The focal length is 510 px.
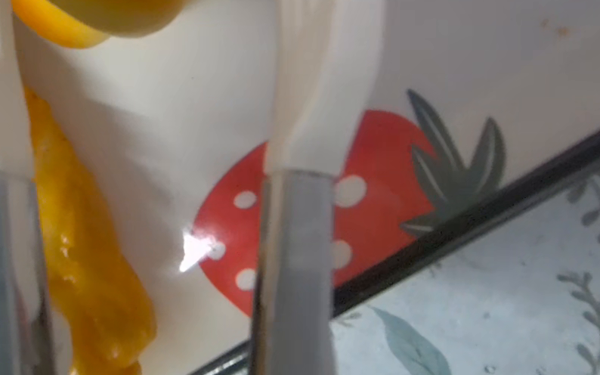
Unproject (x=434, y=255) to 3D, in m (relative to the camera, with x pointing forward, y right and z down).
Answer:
(0.136, 0.028, 0.013)

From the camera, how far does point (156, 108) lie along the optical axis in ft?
0.449

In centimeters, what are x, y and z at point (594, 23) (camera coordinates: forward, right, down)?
(13.4, 6.4, -3.6)

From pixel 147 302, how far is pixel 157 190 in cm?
2.8

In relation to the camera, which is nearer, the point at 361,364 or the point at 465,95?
the point at 465,95

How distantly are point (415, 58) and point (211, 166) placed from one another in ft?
0.190

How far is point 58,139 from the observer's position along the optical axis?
12.3 cm

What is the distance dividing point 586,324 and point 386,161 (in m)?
0.061

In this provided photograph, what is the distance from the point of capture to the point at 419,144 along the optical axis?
0.139m

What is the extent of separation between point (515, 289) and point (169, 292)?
0.090m

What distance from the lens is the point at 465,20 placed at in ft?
0.436

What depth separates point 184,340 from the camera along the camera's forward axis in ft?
0.499

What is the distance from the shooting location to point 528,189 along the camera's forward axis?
0.131 meters

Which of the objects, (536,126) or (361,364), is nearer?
(536,126)

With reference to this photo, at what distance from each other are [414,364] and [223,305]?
53 mm

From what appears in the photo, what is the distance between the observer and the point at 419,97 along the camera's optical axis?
0.138m

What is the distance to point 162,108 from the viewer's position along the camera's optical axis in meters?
0.137

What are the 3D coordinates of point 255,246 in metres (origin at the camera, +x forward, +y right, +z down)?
(0.148, -0.013, 0.015)

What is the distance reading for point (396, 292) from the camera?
6.17 inches

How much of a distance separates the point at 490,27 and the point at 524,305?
2.65 inches
